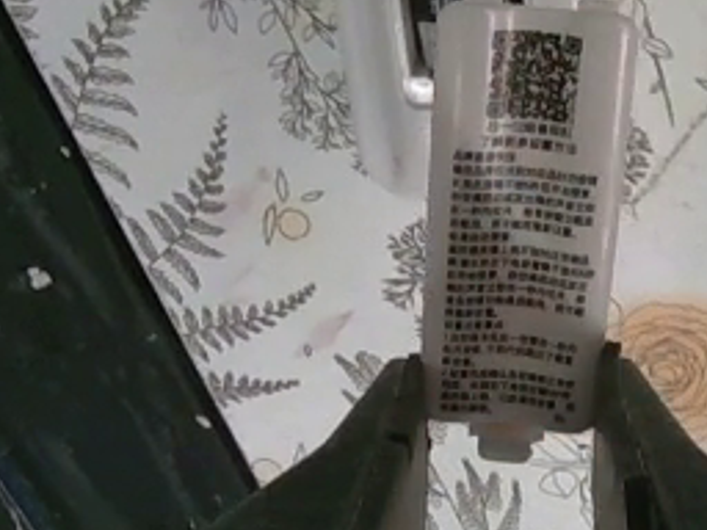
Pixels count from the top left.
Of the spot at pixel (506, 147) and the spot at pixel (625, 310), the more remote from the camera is the spot at pixel (625, 310).
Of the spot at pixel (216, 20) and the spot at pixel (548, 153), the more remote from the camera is the spot at pixel (216, 20).
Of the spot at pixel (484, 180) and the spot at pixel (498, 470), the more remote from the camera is the spot at pixel (498, 470).
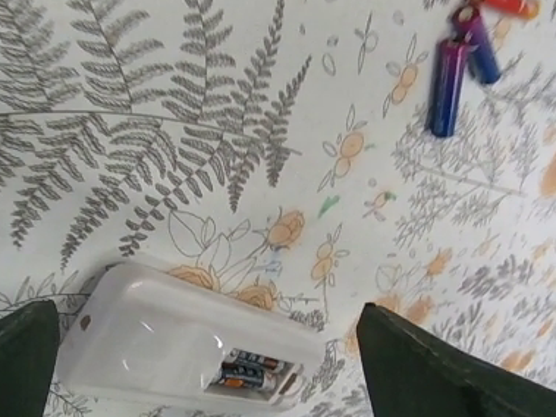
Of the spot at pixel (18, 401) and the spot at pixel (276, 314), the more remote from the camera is the spot at pixel (276, 314).
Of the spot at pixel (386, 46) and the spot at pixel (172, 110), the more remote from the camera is the spot at pixel (386, 46).
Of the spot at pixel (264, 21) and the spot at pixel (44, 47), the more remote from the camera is the spot at pixel (264, 21).
